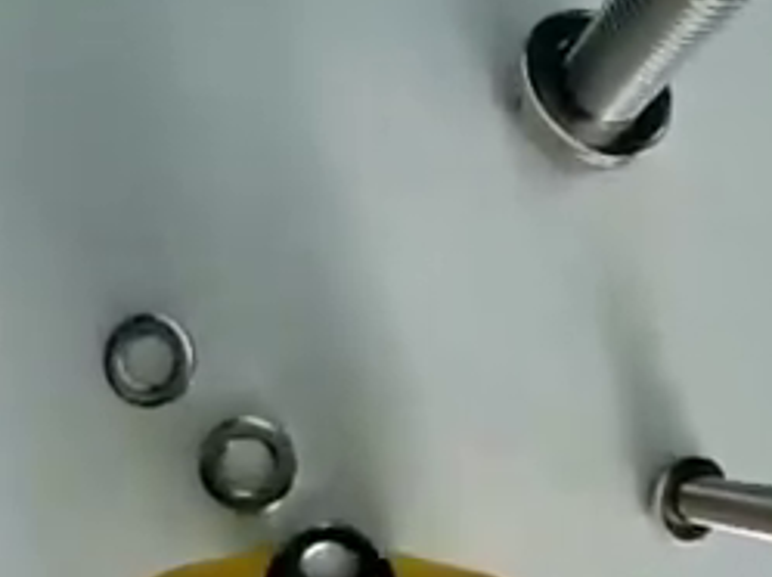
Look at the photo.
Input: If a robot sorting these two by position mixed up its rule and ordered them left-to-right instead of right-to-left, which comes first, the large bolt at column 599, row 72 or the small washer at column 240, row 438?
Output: the small washer
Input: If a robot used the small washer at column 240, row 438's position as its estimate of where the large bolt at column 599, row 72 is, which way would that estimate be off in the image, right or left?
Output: left
